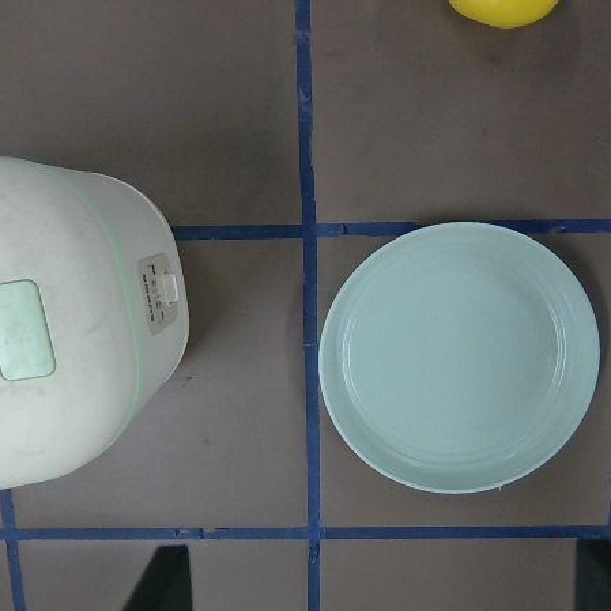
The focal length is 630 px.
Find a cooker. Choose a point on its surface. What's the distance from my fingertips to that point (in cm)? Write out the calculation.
Where the fingertips would meet: pixel (380, 558), depth ≈ 16.0 cm
Cooker: pixel (17, 328), depth ≈ 28.6 cm
Ahead = object depth - fingertip depth = 28.6 - 16.0 = 12.6 cm
Right of the fingertips ≈ -15.6 cm
Down from the fingertips ≈ -5.7 cm
Straight-line distance = sqrt(ahead^2 + right^2 + down^2) = sqrt(12.6^2 + (-15.6)^2 + (-5.7)^2) = 20.8 cm
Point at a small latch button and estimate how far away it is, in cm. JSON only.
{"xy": [166, 290], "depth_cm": 38.6}
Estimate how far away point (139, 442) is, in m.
0.494
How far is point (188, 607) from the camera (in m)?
0.146
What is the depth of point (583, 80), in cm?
43.7
